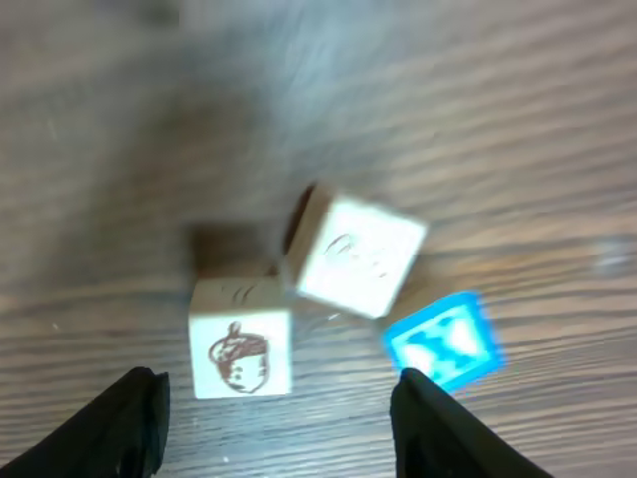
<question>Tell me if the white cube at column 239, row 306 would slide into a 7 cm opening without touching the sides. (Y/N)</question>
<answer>Y</answer>
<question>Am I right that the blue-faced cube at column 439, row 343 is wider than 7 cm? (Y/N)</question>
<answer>N</answer>
